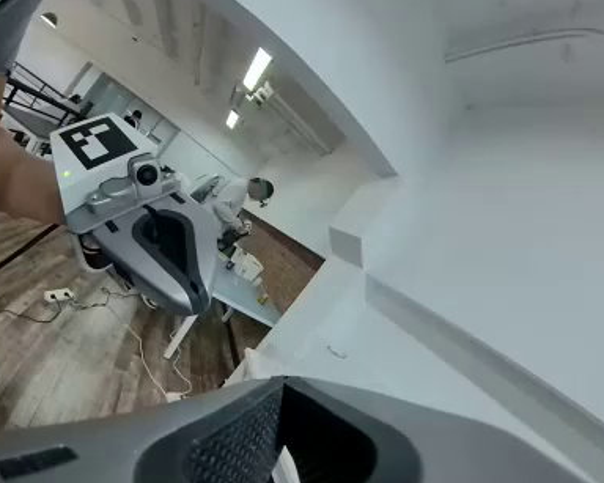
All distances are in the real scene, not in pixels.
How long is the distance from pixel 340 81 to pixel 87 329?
2.210 m

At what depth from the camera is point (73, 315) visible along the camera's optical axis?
3.919 feet

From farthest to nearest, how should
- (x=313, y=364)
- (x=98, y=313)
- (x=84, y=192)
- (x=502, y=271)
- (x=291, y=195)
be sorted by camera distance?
(x=291, y=195), (x=98, y=313), (x=313, y=364), (x=502, y=271), (x=84, y=192)

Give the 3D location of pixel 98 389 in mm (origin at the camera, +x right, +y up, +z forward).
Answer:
(-1147, -812, 908)

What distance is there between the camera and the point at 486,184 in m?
1.177

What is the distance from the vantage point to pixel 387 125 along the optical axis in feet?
4.406

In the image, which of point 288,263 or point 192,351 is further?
point 288,263

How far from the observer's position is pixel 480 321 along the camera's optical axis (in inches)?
32.05

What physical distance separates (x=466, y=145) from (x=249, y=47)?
3.233 meters

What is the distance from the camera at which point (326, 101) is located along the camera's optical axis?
125.5cm

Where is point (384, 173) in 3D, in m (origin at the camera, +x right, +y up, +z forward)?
(0.561, 0.465, 1.574)

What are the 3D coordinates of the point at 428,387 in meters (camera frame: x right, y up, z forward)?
(0.603, -0.664, 0.918)

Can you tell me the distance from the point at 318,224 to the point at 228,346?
1.604m

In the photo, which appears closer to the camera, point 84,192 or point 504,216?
point 84,192

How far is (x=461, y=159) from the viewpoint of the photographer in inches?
56.40

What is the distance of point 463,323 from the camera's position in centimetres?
86.5

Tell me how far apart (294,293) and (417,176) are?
140.9cm

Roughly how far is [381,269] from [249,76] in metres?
3.059

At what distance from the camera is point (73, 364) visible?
91.2 cm

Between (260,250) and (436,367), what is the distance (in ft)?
8.712

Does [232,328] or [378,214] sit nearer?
[378,214]

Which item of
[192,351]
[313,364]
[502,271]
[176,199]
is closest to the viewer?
[176,199]

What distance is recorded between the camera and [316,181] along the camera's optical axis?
3.105 meters
